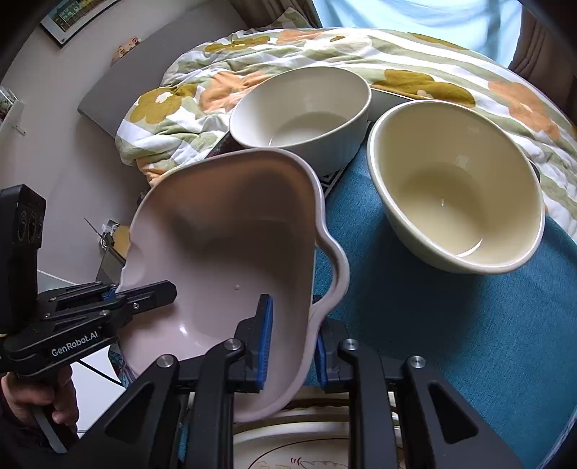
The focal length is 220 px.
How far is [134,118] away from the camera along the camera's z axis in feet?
1.903

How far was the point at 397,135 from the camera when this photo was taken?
10.6 cm

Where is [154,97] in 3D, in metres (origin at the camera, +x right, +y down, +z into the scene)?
(-0.534, -0.580, 0.605)

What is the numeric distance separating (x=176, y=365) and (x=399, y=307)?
0.405 ft

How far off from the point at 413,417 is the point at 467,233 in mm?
127

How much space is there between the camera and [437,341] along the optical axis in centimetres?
10.6

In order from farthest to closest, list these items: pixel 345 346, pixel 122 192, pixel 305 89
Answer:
pixel 122 192 → pixel 305 89 → pixel 345 346

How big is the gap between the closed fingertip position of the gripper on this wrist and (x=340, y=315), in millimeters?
32

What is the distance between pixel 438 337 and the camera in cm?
10.7

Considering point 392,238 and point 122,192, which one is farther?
point 122,192

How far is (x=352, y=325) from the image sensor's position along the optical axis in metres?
0.128

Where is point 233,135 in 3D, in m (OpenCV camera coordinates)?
(-0.039, -0.077, 0.139)

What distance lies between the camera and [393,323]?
120 millimetres

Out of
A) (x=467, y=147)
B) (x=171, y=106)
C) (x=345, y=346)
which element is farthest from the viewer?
(x=171, y=106)

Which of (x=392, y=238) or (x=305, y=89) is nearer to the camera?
(x=392, y=238)

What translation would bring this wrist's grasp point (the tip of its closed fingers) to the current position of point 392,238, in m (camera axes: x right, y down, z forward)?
(0.068, -0.041, 0.008)

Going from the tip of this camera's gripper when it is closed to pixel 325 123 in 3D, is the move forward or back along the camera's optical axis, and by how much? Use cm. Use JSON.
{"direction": "forward", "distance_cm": 4.3}

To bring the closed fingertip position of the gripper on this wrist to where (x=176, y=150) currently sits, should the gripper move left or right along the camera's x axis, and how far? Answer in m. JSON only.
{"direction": "left", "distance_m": 0.332}

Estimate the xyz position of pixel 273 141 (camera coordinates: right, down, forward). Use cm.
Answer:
(-1.4, -9.1, 18.0)

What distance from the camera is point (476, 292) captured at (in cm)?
10.5

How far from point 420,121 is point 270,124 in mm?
123

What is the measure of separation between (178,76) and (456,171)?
1.075 m

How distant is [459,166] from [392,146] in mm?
55

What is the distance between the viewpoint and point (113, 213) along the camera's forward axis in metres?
0.853

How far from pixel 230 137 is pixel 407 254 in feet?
0.544

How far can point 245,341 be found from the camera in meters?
0.079

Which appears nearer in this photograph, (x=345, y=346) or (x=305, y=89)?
(x=345, y=346)
